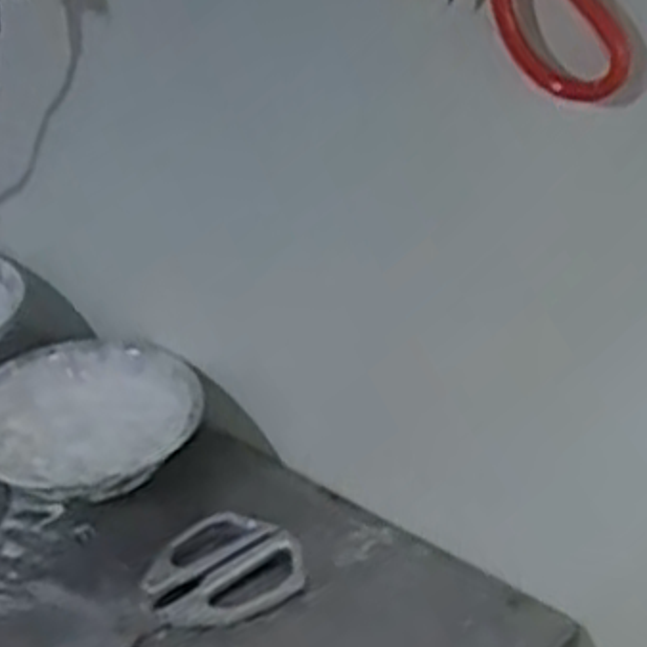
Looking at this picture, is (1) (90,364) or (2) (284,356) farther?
(2) (284,356)

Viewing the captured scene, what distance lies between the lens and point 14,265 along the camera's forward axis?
1.048 metres

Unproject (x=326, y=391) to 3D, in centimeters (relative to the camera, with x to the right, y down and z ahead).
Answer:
(0.2, 6.0, 111.3)

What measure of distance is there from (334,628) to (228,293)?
0.375 metres

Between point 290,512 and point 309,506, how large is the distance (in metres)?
0.016

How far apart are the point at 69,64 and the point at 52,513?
335mm

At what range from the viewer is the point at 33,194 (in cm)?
104.1

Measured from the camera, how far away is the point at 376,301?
1060mm

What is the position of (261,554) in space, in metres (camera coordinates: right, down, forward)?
(-0.042, 0.157, 0.849)

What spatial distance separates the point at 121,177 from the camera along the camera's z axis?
104.2 centimetres

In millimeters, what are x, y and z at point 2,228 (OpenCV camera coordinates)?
(-267, -79, 1050)

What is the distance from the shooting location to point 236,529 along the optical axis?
863mm

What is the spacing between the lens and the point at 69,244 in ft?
3.435

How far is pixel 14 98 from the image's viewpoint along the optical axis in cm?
95.8

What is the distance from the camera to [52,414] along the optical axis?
0.982 meters

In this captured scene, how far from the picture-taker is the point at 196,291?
1.084 meters

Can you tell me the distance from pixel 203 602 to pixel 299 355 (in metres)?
0.335

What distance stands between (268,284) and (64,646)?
40.2 centimetres

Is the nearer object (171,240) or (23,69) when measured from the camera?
(23,69)

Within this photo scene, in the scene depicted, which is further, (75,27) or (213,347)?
(213,347)

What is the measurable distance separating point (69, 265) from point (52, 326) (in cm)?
6.9
